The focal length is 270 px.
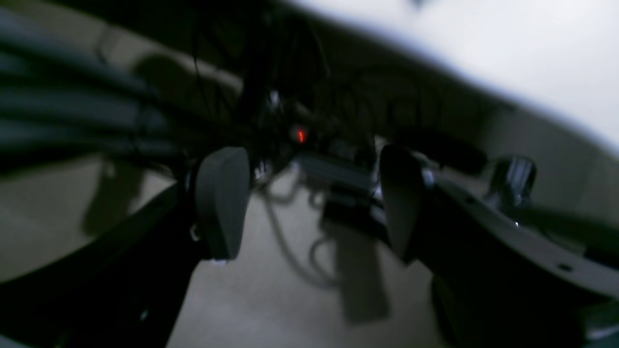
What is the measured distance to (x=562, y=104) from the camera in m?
0.162

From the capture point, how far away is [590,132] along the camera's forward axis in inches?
6.47

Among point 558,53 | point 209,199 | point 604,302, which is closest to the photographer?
point 604,302

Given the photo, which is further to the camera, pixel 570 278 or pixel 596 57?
pixel 596 57

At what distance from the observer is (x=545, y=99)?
0.528 ft

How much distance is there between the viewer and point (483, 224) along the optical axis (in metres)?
0.063

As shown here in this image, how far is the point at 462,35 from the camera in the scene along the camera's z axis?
6.12 inches

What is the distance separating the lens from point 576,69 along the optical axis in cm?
16.0

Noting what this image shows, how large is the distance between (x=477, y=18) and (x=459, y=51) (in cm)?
2.2

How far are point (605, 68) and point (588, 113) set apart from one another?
0.094 ft

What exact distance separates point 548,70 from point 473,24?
5.5 cm

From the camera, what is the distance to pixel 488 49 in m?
0.157

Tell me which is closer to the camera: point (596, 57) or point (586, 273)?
point (586, 273)

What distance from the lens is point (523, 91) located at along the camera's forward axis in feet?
0.526

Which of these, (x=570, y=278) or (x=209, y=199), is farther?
(x=209, y=199)

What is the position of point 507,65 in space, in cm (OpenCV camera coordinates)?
(11.9, -6.6, 15.8)

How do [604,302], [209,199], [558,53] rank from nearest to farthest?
[604,302]
[209,199]
[558,53]

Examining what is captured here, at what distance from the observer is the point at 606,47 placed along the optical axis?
15.8 centimetres

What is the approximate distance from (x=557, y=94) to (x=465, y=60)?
6.3 centimetres

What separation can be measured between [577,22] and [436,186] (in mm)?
174

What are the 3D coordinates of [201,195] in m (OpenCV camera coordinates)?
(-0.032, 0.006, 0.077)

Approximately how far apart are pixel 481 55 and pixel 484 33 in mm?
13

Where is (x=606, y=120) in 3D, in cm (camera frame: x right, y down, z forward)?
(18.6, -3.4, 16.3)
